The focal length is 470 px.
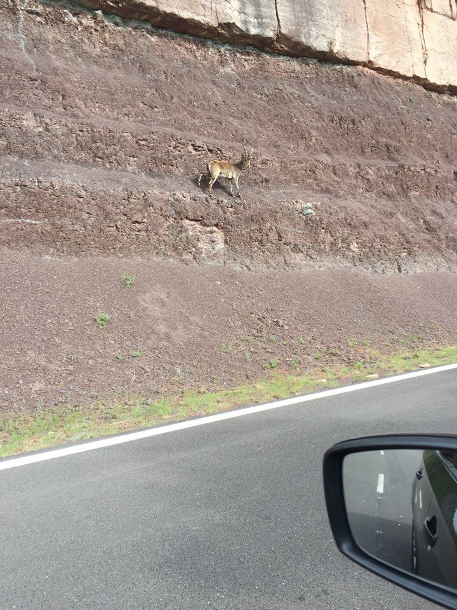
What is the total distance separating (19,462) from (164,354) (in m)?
4.77

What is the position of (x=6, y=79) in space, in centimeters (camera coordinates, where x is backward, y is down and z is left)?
(-1473, -707, 699)

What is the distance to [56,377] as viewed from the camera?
8508 mm

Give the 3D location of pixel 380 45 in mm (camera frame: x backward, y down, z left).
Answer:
(-23781, -13155, -7713)

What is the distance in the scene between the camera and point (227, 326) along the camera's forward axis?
11.5 metres

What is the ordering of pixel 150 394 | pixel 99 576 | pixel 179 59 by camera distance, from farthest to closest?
pixel 179 59
pixel 150 394
pixel 99 576

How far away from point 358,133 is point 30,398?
1851 centimetres

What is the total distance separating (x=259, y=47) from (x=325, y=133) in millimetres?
4852

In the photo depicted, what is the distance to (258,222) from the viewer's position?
51.6 ft

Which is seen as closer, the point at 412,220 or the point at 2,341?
the point at 2,341

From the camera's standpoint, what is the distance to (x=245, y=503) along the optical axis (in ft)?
13.0

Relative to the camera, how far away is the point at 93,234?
13.0m

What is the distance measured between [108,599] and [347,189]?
18289 mm

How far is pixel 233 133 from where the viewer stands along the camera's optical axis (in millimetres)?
17891

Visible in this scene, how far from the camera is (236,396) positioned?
27.8 ft

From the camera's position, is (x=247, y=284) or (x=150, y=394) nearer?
(x=150, y=394)

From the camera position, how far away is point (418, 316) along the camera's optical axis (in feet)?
47.5

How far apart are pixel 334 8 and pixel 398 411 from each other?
22.2 metres

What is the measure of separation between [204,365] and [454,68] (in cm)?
2543

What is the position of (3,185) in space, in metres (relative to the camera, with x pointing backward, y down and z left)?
(-12.41, -3.15, 5.96)

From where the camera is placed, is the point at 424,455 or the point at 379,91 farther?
the point at 379,91

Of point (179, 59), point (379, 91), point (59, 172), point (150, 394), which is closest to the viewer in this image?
point (150, 394)

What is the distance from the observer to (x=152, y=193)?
1424 cm
